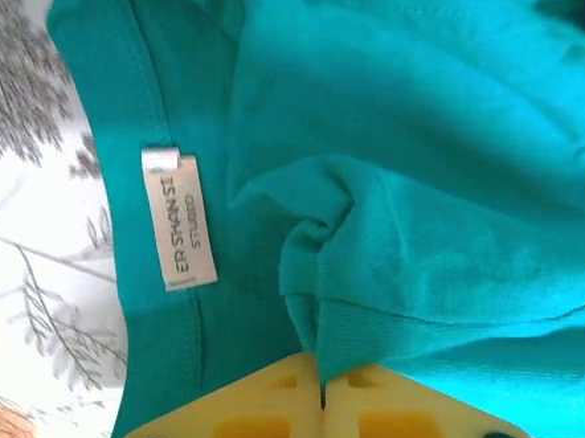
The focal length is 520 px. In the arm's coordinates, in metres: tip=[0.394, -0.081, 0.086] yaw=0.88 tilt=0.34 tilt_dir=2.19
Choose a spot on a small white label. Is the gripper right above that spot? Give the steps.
Small white label: pixel (171, 176)
Going straight down, the gripper lands at: (300, 270)
Gap right in the picture: about -0.037 m
Gap up in the picture: about 0.032 m
Picture right, in the arm's axes = (cos(yaw), sin(yaw)) = (cos(0.88), sin(0.88)) = (0.637, 0.771)
Picture up, in the arm's axes = (-sin(yaw), cos(yaw)) = (-0.771, 0.637)
Move = gap right * picture right + gap up * picture up = -0.037 * (0.637, 0.771) + 0.032 * (-0.771, 0.637) = (-0.048, -0.008) m
Target = tip + move = (0.394, -0.081) + (-0.048, -0.008) = (0.346, -0.089) m
Distance to move = sqrt((-0.048)^2 + (-0.008)^2) = 0.049 m
Lined up (within 0.02 m)? 0.049 >= 0.02, so no
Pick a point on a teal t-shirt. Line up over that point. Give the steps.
Teal t-shirt: pixel (469, 189)
Going straight down, the gripper lands at: (300, 270)
Gap right in the picture: about 0.045 m
Gap up in the picture: about 0.027 m
Picture right, in the arm's axes = (cos(yaw), sin(yaw)) = (cos(0.88), sin(0.88)) = (0.637, 0.771)
Picture up, in the arm's axes = (-sin(yaw), cos(yaw)) = (-0.771, 0.637)
Move = gap right * picture right + gap up * picture up = 0.045 * (0.637, 0.771) + 0.027 * (-0.771, 0.637) = (0.008, 0.052) m
Target = tip + move = (0.394, -0.081) + (0.008, 0.052) = (0.402, -0.029) m
Distance to move = sqrt(0.008^2 + 0.052^2) = 0.053 m
Lined up before the move (within 0.02 m)? 0.053 >= 0.02, so no
